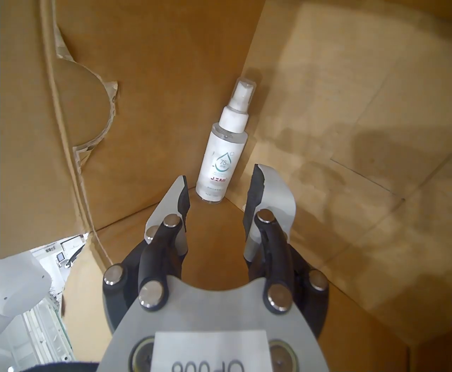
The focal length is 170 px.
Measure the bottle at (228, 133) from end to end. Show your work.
True size ≈ 13.8 cm
Edges: (204, 200), (249, 80)
Size in the image = √((249 - 204)² + (200 - 80)²) = 128 px
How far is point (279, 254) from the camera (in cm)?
6.8
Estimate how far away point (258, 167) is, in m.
0.113
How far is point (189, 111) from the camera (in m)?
0.156
